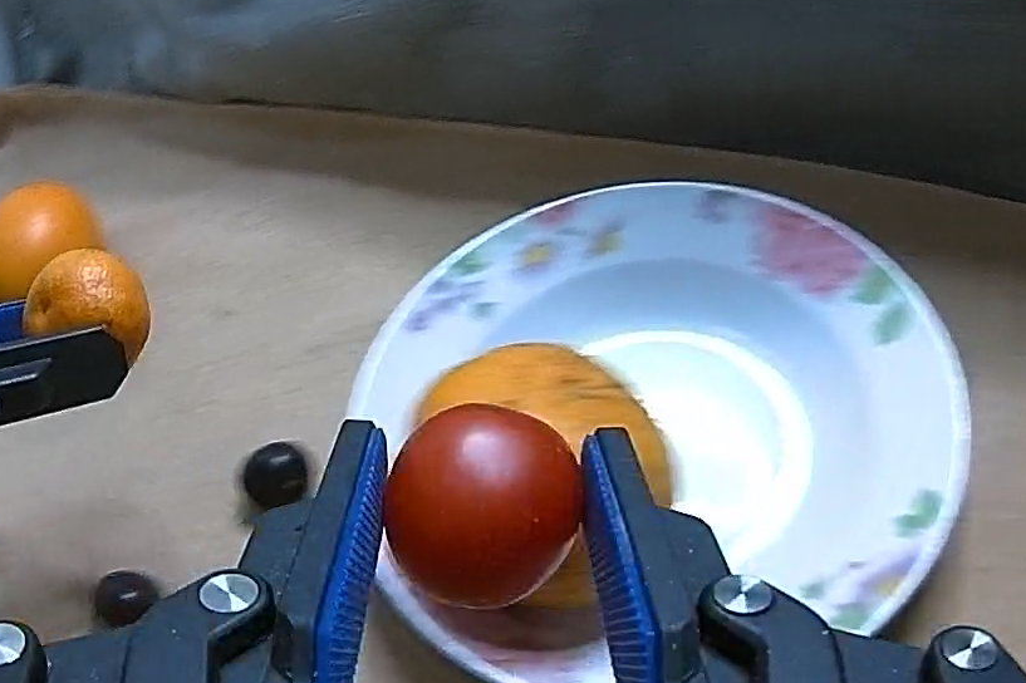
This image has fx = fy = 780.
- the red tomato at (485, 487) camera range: 10.7 cm
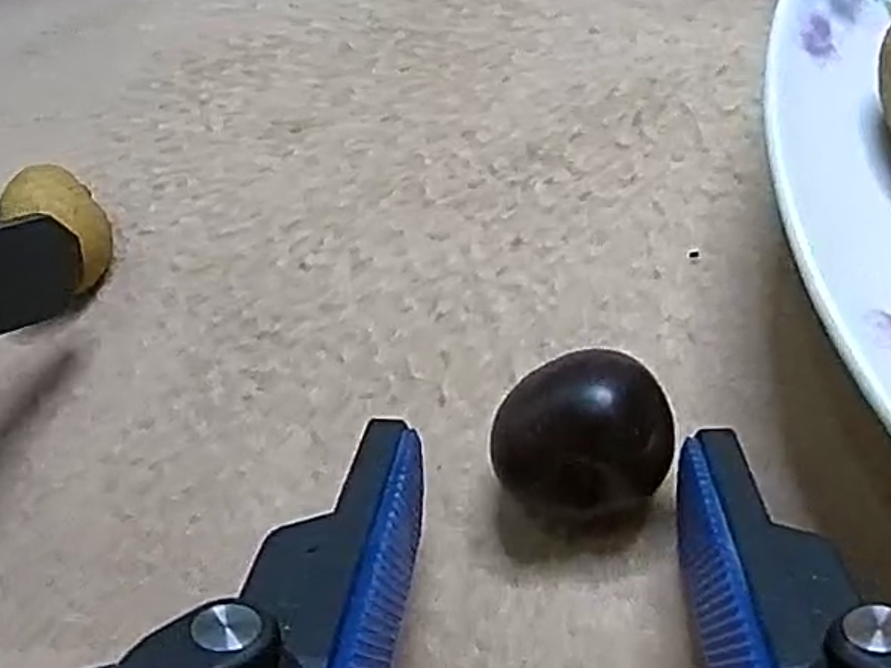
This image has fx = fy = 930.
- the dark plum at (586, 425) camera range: 11.7 cm
